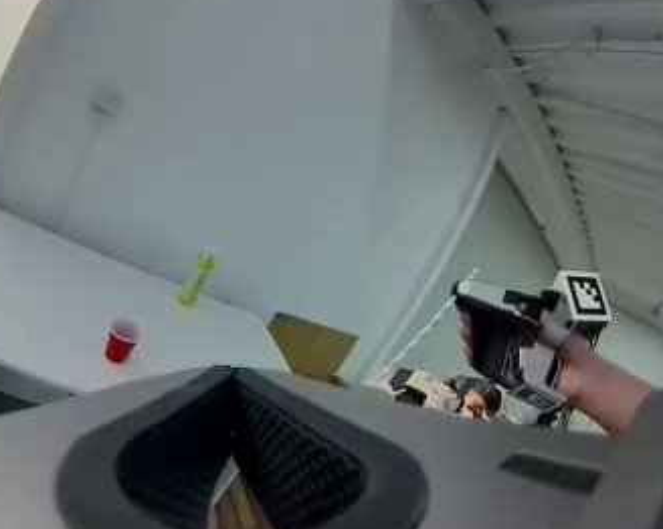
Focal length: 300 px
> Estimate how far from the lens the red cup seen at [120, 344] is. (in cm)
48.9 cm
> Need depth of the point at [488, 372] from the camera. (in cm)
40.3 cm
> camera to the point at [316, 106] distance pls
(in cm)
118.0 cm
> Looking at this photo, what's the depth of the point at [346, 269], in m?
1.621 m
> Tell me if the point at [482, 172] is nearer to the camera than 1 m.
No
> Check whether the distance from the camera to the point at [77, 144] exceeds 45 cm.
Yes
